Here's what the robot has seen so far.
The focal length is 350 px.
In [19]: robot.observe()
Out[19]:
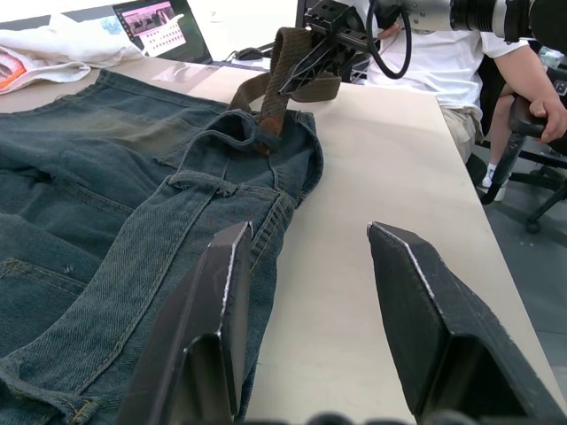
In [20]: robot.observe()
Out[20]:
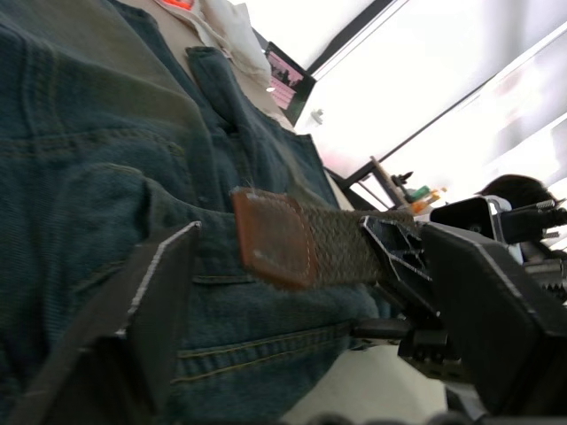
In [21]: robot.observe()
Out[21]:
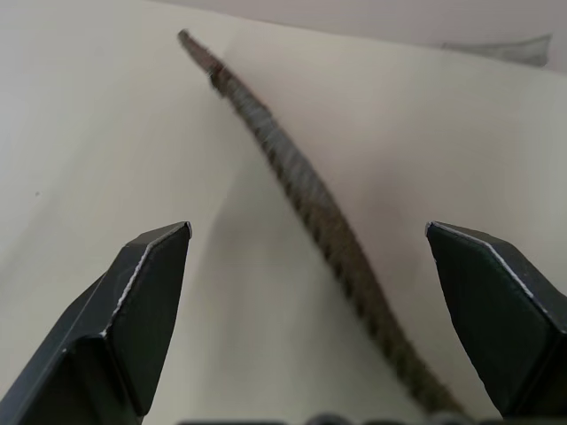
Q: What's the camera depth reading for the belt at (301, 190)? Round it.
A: 10 centimeters
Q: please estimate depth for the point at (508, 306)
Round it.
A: 7 centimeters
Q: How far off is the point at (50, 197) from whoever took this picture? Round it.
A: 14 centimeters
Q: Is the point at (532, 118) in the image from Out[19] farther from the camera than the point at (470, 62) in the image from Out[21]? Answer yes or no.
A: yes
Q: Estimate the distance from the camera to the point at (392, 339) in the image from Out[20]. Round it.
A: 21 centimeters
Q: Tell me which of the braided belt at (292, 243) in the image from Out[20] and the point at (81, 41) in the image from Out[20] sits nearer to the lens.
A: the braided belt at (292, 243) in the image from Out[20]
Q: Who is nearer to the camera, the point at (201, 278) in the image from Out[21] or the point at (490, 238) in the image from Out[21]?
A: the point at (490, 238) in the image from Out[21]
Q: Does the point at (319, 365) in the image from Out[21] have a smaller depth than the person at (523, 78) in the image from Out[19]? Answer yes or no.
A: yes
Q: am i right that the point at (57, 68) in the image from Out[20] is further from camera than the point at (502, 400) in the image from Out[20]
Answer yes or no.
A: yes
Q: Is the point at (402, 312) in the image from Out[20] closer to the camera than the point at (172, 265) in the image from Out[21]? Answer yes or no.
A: no
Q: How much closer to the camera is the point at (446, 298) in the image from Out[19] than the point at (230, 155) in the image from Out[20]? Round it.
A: 24 centimeters
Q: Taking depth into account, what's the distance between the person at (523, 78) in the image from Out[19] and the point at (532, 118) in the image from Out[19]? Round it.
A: 11 centimeters
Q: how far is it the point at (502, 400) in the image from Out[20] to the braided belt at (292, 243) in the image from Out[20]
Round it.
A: 8 centimeters
